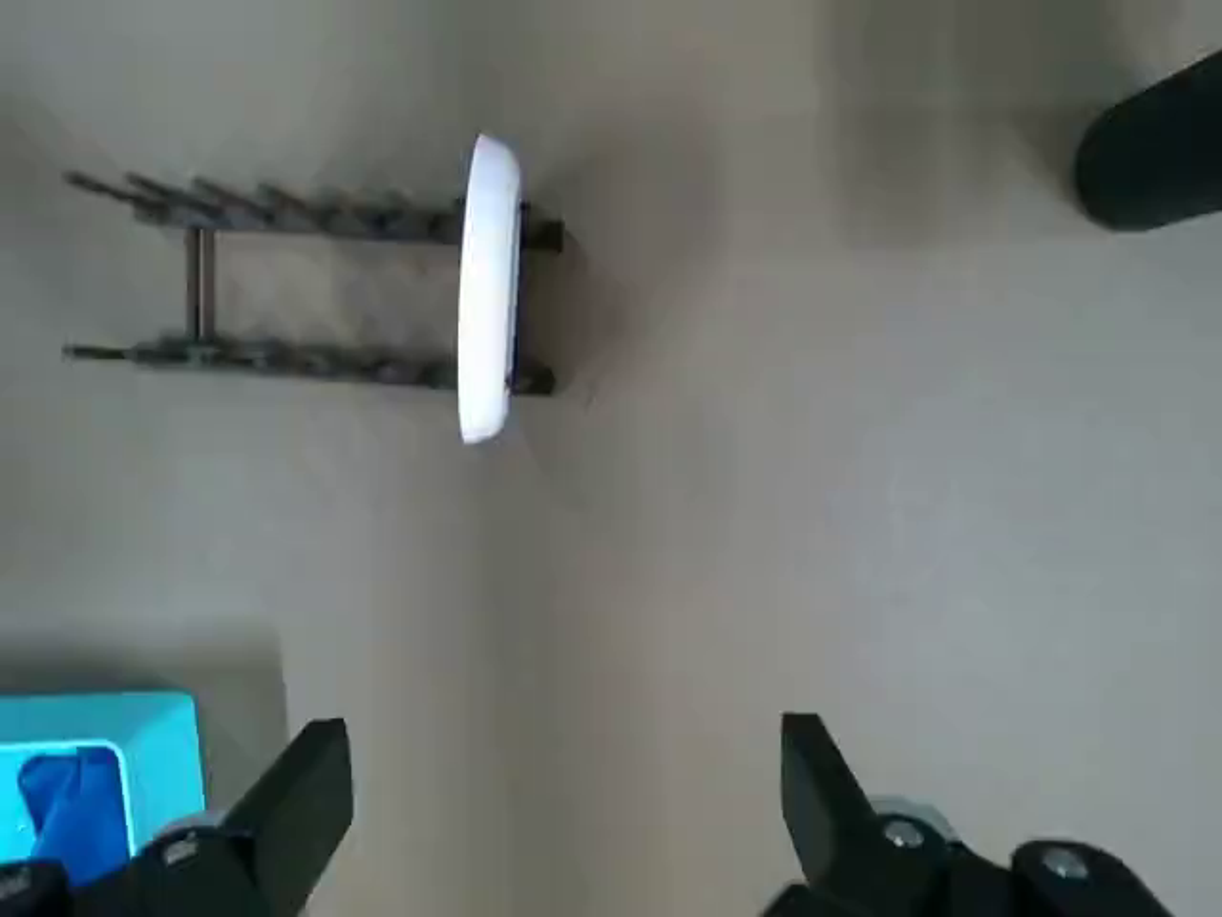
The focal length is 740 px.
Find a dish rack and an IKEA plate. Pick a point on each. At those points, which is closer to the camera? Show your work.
Dish rack: pixel (289, 362), depth: about 54.5 cm
IKEA plate: pixel (491, 287), depth: about 37.4 cm
Compare the depths: 37.4 < 54.5
Answer: IKEA plate
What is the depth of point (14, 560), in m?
0.572
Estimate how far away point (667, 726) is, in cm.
59.2
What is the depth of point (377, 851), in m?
0.604
